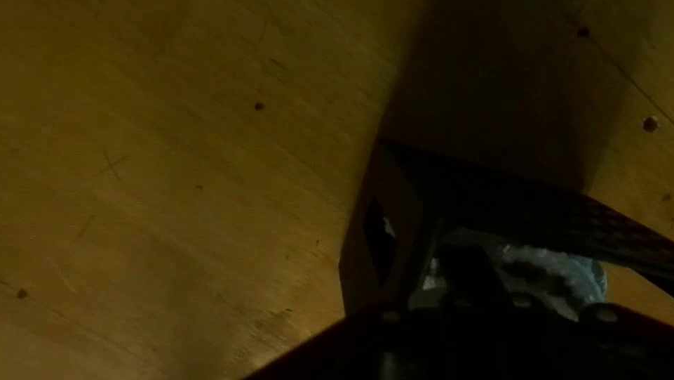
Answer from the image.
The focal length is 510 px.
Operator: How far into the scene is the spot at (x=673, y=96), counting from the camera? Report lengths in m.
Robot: About 0.286 m from the camera.
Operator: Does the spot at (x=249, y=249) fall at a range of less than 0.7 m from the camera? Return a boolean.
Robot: true
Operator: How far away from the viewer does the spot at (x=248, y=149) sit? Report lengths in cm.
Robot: Around 28.3 cm.
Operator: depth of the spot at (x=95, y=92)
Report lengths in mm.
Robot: Maybe 272 mm.
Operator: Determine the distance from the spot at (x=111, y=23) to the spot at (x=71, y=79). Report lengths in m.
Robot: ~0.035 m
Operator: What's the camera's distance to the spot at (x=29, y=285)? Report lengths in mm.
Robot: I'd say 299 mm.
